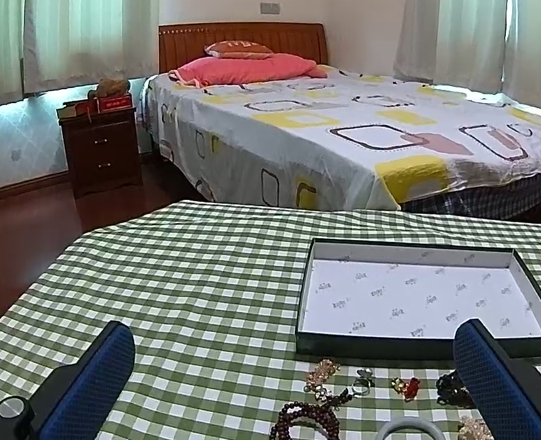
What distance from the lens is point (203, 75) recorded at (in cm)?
215.3

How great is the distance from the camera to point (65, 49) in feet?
6.521

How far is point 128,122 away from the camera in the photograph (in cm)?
212.5

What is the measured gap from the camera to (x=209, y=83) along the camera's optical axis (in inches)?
83.00

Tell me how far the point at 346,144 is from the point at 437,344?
24.78 inches

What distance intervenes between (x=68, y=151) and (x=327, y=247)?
1.947 meters

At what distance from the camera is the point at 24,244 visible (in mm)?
1639

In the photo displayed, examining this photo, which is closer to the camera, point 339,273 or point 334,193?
point 339,273

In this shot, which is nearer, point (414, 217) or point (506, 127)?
point (414, 217)

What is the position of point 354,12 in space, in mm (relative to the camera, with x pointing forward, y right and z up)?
(2594, 617, 1580)

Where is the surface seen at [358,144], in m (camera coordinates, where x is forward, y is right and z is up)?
(0.921, 0.215, 0.184)

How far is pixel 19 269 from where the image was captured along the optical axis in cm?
144.9

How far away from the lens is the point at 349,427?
12.82 inches

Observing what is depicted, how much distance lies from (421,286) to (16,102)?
2517mm

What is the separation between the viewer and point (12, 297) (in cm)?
128.3

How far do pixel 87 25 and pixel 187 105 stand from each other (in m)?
1.087

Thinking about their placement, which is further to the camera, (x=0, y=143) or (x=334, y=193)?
(x=0, y=143)

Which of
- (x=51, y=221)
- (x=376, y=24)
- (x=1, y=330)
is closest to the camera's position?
(x=1, y=330)

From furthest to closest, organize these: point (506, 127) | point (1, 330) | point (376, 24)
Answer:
point (376, 24)
point (506, 127)
point (1, 330)

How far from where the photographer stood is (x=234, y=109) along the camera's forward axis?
4.587ft

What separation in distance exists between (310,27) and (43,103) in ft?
6.904

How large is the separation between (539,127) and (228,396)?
167.7 cm

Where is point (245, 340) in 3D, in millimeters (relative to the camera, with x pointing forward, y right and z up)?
(443, -30, -142)
